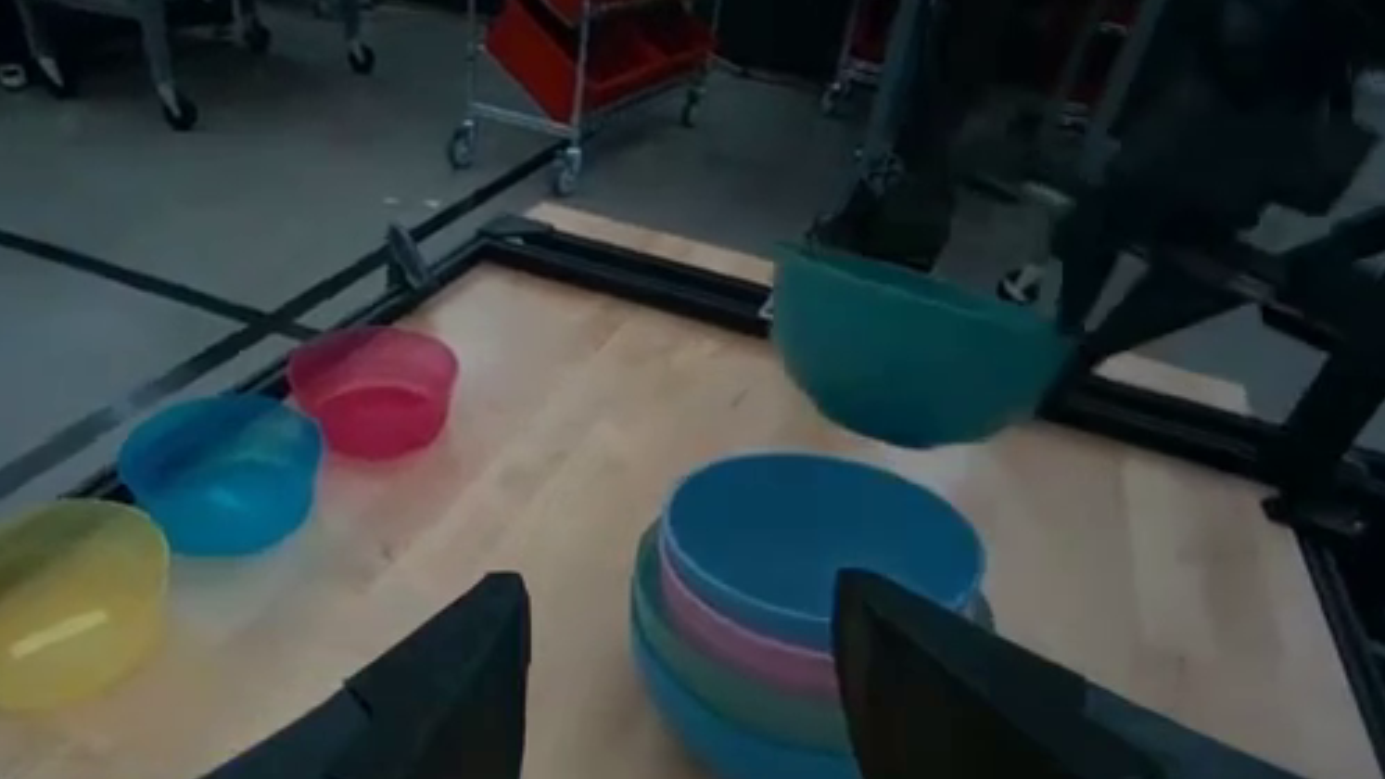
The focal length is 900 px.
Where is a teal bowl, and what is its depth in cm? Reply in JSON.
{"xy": [924, 363], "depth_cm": 36.9}
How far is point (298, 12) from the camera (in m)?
5.00
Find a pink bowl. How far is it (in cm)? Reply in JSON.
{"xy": [796, 669], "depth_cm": 35.9}
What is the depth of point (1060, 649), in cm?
54.3
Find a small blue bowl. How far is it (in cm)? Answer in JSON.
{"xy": [766, 769], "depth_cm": 38.0}
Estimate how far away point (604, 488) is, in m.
0.63
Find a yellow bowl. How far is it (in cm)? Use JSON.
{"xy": [29, 613], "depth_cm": 47.4}
